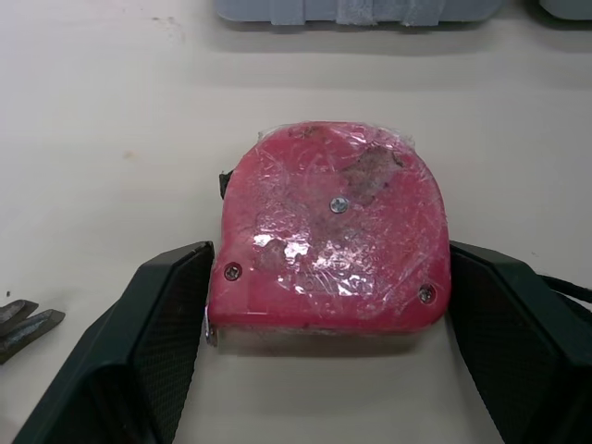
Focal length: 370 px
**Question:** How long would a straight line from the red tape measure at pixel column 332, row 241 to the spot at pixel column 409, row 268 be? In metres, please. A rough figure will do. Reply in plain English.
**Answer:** The spot at pixel column 409, row 268 lies at a distance from the red tape measure at pixel column 332, row 241 of about 0.02 metres.

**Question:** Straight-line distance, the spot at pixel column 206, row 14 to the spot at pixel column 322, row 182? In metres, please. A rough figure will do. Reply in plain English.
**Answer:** The distance from the spot at pixel column 206, row 14 to the spot at pixel column 322, row 182 is 0.11 metres.

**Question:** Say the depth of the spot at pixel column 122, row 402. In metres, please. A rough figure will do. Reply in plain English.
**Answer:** The camera sees the spot at pixel column 122, row 402 at a depth of 0.06 metres.

